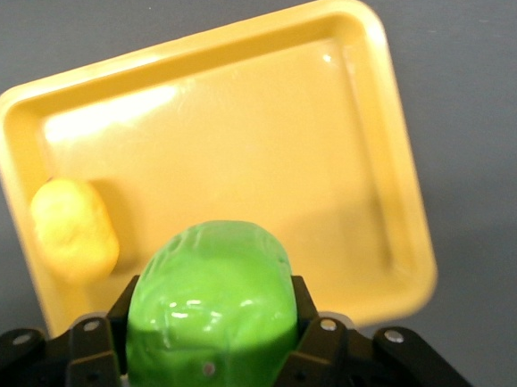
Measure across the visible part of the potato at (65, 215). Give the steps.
Physical size ≈ 8.9 cm
Opposite edges: (52, 179), (91, 282)
Size in the image = √((91 − 52)² + (282 − 179)²) = 110 px
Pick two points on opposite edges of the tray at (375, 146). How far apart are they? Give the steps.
Physical size ≈ 32.3 cm
Opposite edges: (18, 235), (409, 147)
Size in the image = √((409 − 18)² + (235 − 147)²) = 401 px
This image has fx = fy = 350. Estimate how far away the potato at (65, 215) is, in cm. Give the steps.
Distance from the camera = focal length × physical size ÷ size in the image = 350 × 8.9 ÷ 110 = 28.3 cm
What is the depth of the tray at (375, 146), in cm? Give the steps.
Distance from the camera = focal length × physical size ÷ size in the image = 350 × 32.3 ÷ 401 = 28.2 cm
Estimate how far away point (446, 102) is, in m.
0.295
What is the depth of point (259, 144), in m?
0.300
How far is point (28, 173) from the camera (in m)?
0.288
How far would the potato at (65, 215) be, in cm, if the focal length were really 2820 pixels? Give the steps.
Distance from the camera = focal length × physical size ÷ size in the image = 2820 × 8.9 ÷ 110 = 228.2 cm
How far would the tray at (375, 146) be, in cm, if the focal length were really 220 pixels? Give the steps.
Distance from the camera = focal length × physical size ÷ size in the image = 220 × 32.3 ÷ 401 = 17.7 cm
